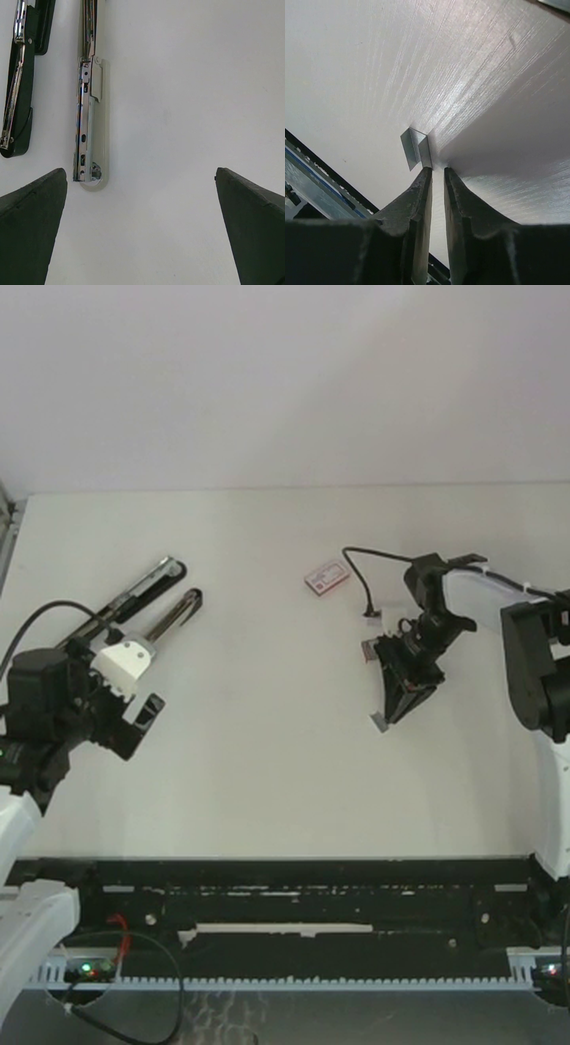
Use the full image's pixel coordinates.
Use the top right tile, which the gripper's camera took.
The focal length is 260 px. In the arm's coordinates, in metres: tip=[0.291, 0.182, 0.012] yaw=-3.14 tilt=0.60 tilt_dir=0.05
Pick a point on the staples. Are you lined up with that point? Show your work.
Staples: at (416, 148)
Going straight down, the gripper lands at: (441, 167)
Gap right in the picture ≈ -0.019 m
Gap up in the picture ≈ 0.004 m
Picture right, in the arm's axes = (cos(yaw), sin(yaw)) = (cos(-3.14), sin(-3.14)) = (-1.000, -0.002)
Picture up, in the arm's axes = (-sin(yaw), cos(yaw)) = (0.002, -1.000)
Move = gap right * picture right + gap up * picture up = -0.019 * (-1.000, -0.002) + 0.004 * (0.002, -1.000) = (0.019, -0.004) m
Goal = tip + move = (0.291, 0.182) + (0.019, -0.004) = (0.310, 0.178) m
Distance to move = sqrt(0.019^2 + (-0.004)^2) = 0.019 m
Lined up (within 0.02 m)? 0.019 < 0.02, so yes
